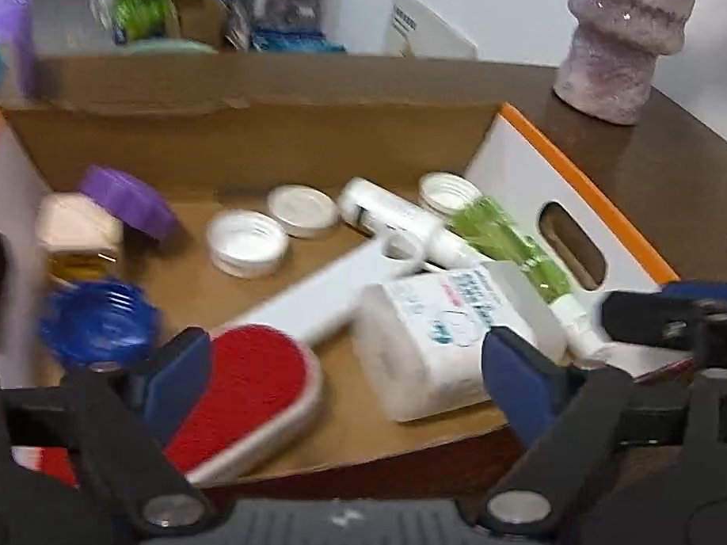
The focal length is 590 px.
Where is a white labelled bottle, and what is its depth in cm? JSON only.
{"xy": [446, 336], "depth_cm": 24.4}
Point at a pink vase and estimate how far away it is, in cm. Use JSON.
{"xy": [628, 11], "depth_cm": 52.1}
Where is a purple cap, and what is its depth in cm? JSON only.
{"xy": [129, 196], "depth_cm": 28.5}
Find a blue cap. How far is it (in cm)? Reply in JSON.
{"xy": [98, 320], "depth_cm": 25.1}
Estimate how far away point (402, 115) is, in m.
0.372
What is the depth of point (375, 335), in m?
0.264
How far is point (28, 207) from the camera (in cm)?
29.0
